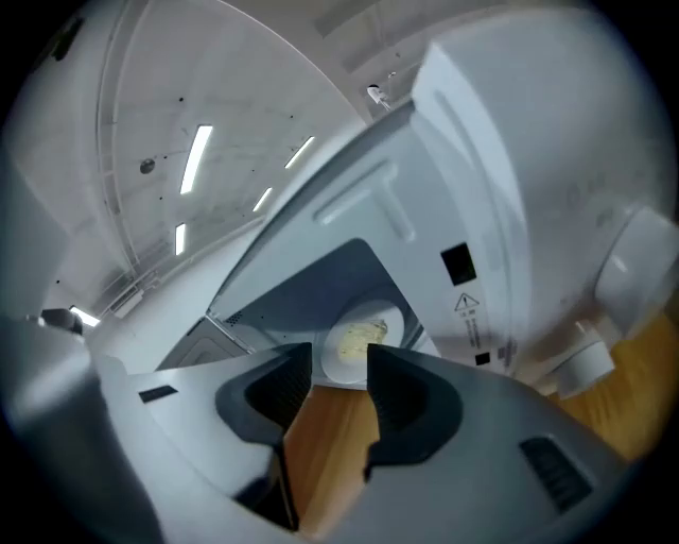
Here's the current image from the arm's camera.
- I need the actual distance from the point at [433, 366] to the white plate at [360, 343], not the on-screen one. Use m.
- 0.195 meters
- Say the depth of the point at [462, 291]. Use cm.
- 6.9 centimeters
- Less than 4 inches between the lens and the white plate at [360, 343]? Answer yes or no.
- No
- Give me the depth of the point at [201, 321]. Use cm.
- 20.2 centimeters
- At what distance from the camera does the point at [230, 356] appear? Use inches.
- 8.6 inches
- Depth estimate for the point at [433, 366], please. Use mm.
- 61 millimeters
